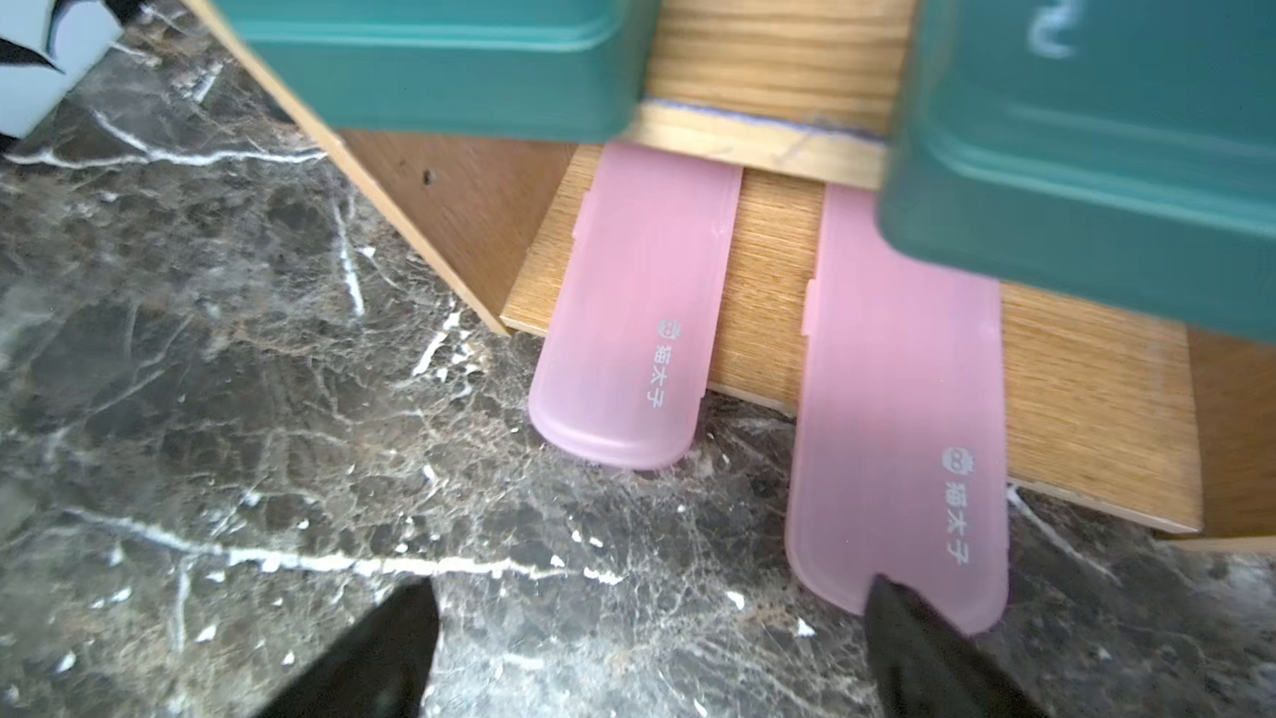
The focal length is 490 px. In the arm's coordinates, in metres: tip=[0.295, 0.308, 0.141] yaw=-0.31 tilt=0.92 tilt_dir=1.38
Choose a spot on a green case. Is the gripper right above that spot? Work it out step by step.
Green case: at (441, 6)
Going straight down, the gripper lands at: (692, 585)
Error right in the picture ≈ -0.022 m
Error up in the picture ≈ 0.074 m
Picture right, in the arm's axes = (cos(yaw), sin(yaw)) = (cos(-0.31), sin(-0.31)) = (0.952, -0.305)
Picture up, in the arm's axes = (-sin(yaw), cos(yaw)) = (0.305, 0.952)
Move = error right · picture right + error up · picture up = -0.022 · (0.952, -0.305) + 0.074 · (0.305, 0.952) = (0.002, 0.077) m
New position = tip + move = (0.295, 0.308) + (0.002, 0.077) = (0.297, 0.385) m
Distance to move = √(0.002² + 0.077²) = 0.077 m
Lined up (within 0.02 m)? 0.077 ≥ 0.02, so no
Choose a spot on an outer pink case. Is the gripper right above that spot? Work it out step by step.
Outer pink case: at (620, 380)
Going straight down, the gripper lands at: (692, 585)
Error right in the picture ≈ -0.026 m
Error up in the picture ≈ 0.074 m
Picture right, in the arm's axes = (cos(yaw), sin(yaw)) = (cos(-0.31), sin(-0.31)) = (0.952, -0.305)
Picture up, in the arm's axes = (-sin(yaw), cos(yaw)) = (0.305, 0.952)
Move = error right · picture right + error up · picture up = -0.026 · (0.952, -0.305) + 0.074 · (0.305, 0.952) = (-0.002, 0.078) m
New position = tip + move = (0.295, 0.308) + (-0.002, 0.078) = (0.293, 0.386) m
Distance to move = √((-0.002)² + 0.078²) = 0.078 m
Lined up (within 0.02 m)? 0.078 ≥ 0.02, so no
